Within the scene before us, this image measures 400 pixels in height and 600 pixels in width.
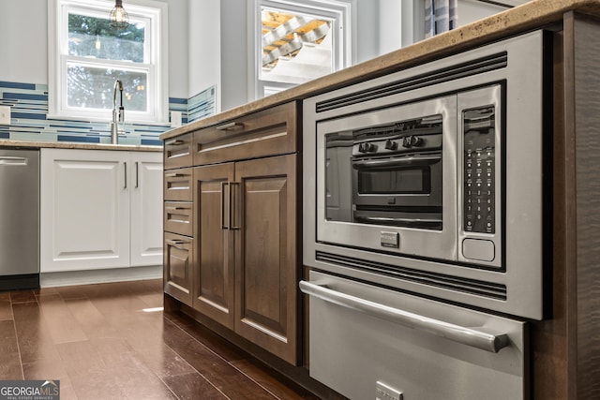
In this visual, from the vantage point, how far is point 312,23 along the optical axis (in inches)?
172

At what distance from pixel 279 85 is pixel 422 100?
10.3 feet

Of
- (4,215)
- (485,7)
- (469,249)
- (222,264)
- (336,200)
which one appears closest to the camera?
(469,249)

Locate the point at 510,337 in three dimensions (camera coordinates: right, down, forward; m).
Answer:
(0.36, 0.23, 0.91)

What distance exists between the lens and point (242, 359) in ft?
6.36

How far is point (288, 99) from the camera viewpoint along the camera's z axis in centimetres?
161

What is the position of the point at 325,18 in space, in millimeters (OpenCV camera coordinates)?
(211, -1485, 4379)

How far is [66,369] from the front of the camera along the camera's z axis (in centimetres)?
182

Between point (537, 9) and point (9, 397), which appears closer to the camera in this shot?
point (537, 9)

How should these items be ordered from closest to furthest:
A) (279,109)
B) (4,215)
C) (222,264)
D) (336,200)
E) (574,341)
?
(574,341) → (336,200) → (279,109) → (222,264) → (4,215)

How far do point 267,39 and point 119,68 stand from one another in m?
1.19

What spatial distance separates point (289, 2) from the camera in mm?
4184

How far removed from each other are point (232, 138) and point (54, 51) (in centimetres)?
260

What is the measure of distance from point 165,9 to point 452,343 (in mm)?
3951

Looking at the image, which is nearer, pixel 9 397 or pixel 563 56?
pixel 563 56

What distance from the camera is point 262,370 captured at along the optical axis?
5.96ft

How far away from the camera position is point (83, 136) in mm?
4035

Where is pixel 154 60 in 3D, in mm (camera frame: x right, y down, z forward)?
(-1167, -1119, 4293)

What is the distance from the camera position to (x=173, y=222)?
2.64 m

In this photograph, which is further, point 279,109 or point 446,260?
point 279,109

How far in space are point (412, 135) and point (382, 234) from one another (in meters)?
0.23

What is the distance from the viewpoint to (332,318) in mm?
1394

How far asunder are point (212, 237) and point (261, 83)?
212cm
